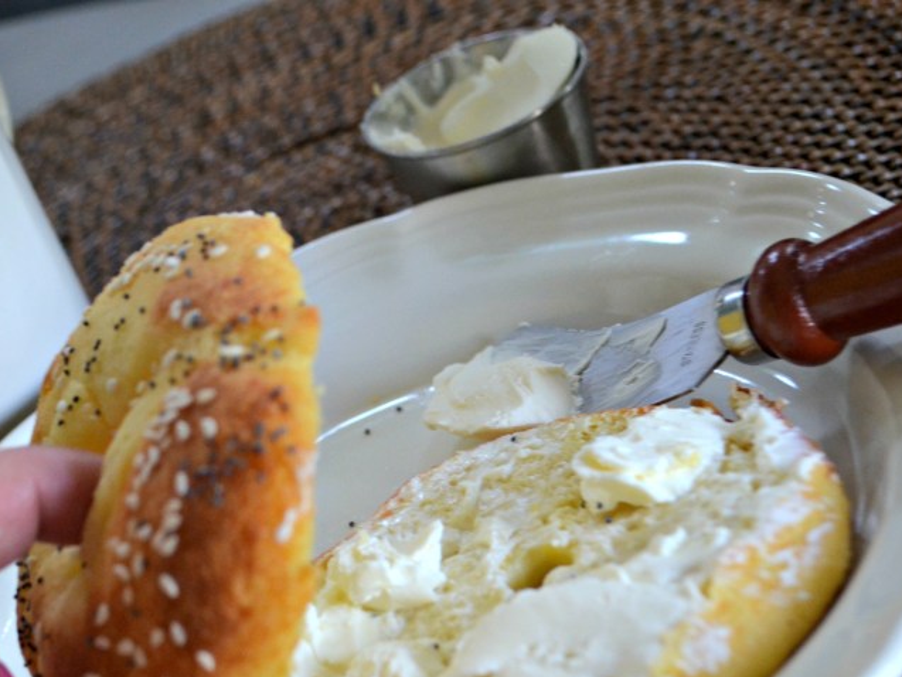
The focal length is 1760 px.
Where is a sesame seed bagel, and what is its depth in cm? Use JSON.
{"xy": [557, 615], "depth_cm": 28.6}
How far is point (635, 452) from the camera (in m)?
0.312
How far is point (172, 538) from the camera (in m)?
0.278
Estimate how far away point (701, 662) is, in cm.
27.3
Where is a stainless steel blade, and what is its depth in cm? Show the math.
Location: (635, 351)
Edge pixels: (500, 357), (721, 337)
Apparent size = √((721 - 500)² + (357 - 337)²) = 222 px
Actual size ≈ 4.4 cm
Depth = focal length · actual size / apparent size = 1760 · 4.4 / 222 = 34.9 cm
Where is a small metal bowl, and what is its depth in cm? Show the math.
Location: (487, 152)
Edge pixels: (360, 131), (589, 122)
Apparent size = √((589 - 360)² + (131 - 122)²) = 229 px
Actual size ≈ 5.4 cm
Depth = focal length · actual size / apparent size = 1760 · 5.4 / 229 = 41.5 cm
